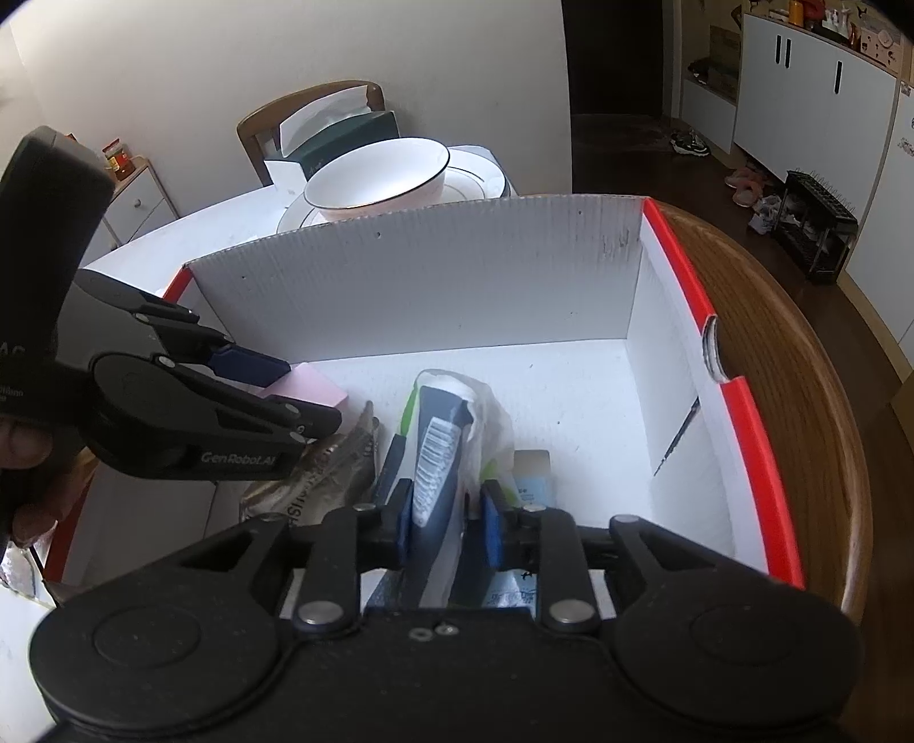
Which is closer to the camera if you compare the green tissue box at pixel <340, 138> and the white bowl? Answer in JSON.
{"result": "white bowl"}
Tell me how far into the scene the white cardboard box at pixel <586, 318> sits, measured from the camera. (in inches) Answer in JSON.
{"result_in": 10.1}
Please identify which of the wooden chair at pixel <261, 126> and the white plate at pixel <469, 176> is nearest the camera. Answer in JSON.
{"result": "white plate"}
